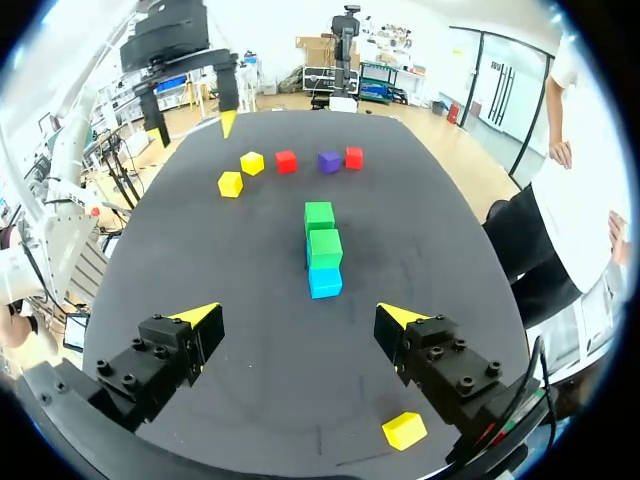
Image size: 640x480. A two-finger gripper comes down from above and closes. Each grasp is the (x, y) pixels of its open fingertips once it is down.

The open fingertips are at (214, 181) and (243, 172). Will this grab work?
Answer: No

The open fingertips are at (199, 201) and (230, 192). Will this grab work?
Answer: No

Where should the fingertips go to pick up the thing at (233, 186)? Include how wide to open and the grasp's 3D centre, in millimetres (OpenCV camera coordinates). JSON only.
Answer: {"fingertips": [[217, 188], [247, 188]], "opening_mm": 54, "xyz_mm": [-126, -77, 335]}

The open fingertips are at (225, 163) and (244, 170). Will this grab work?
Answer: No

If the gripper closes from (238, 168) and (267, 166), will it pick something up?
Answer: Yes

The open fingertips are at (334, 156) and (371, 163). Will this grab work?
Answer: Yes

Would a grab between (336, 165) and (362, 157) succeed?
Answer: No

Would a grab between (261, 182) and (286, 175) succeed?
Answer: No

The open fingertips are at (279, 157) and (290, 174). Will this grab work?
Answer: Yes

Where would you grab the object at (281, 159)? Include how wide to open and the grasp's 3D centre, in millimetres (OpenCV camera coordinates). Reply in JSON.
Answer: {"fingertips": [[272, 167], [299, 162]], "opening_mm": 53, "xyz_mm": [-40, -127, 377]}

